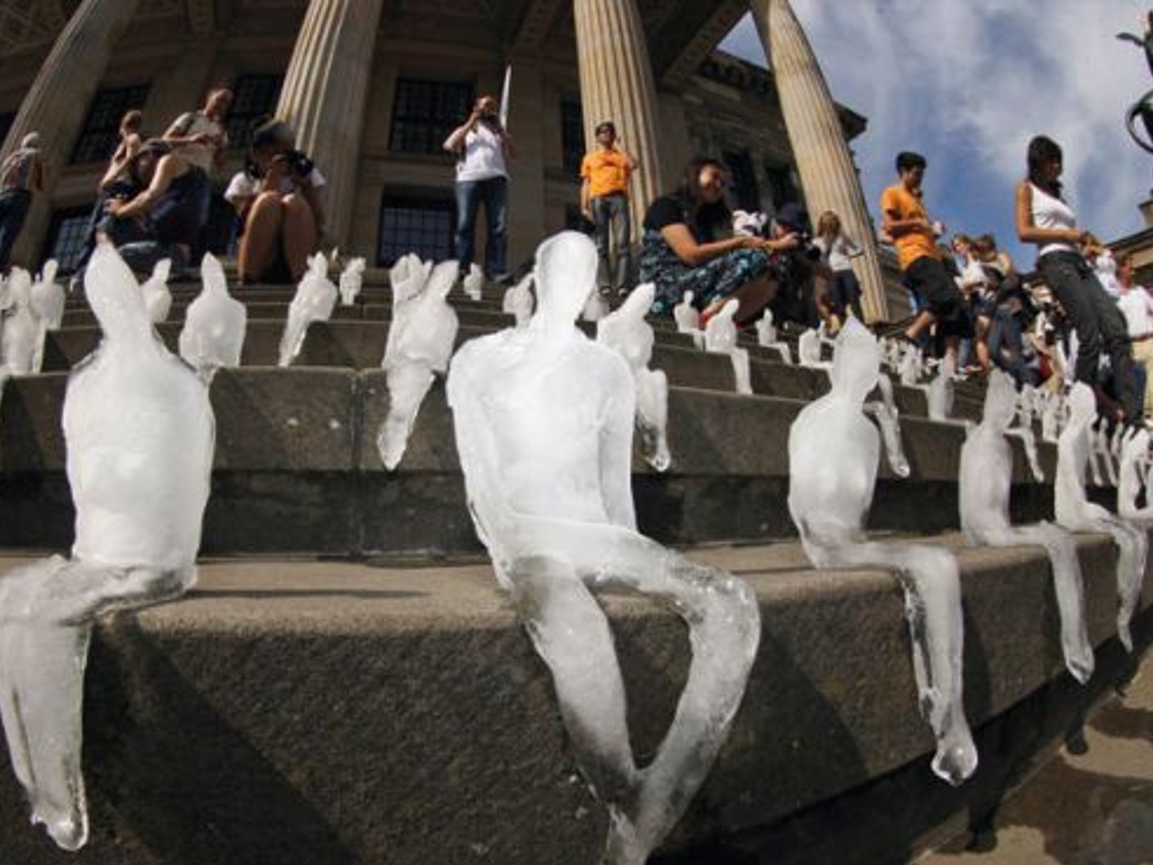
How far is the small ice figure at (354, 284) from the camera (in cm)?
572.3
